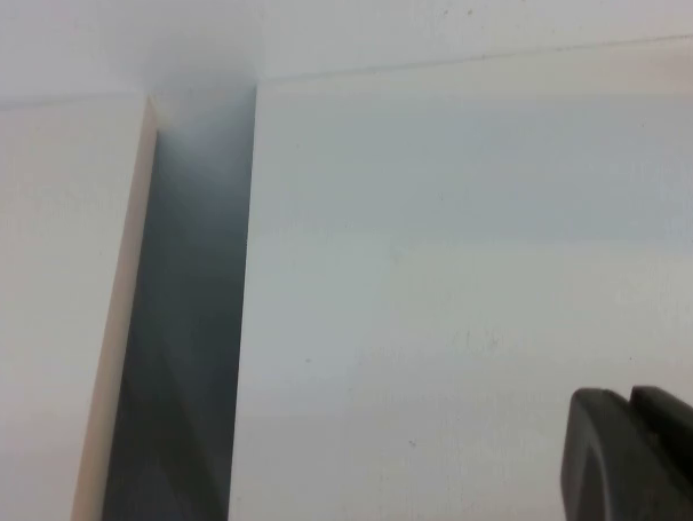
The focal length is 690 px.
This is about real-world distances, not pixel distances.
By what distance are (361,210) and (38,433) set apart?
0.240 metres

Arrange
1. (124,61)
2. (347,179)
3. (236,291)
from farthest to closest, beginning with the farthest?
(236,291) > (124,61) > (347,179)

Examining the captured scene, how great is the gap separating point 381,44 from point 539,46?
5.27 inches

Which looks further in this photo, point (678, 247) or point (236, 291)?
point (236, 291)

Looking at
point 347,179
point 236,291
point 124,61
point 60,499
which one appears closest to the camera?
point 60,499

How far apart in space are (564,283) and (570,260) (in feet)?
0.065

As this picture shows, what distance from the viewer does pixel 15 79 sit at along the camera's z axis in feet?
2.091

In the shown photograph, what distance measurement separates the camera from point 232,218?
28.74 inches

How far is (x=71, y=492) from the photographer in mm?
361

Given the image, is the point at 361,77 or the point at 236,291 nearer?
the point at 361,77

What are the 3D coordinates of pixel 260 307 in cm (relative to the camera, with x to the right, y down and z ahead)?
(-5.3, 2.9, 42.3)

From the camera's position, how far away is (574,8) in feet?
1.876

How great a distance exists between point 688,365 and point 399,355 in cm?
14.6

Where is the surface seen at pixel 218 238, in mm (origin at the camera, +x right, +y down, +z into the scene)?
(-138, -24, 750)

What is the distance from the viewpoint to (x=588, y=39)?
1.927 ft

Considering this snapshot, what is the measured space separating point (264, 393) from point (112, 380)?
0.369 feet

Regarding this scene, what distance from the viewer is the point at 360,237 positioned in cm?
45.4

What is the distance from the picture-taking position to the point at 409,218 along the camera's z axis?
0.458m

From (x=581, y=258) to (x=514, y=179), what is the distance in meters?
0.086

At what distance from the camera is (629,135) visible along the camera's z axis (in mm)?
492

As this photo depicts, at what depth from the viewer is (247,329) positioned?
1.350 ft

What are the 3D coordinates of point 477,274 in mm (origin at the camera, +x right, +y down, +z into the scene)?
(79, 8, 414)

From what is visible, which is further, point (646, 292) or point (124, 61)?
point (124, 61)
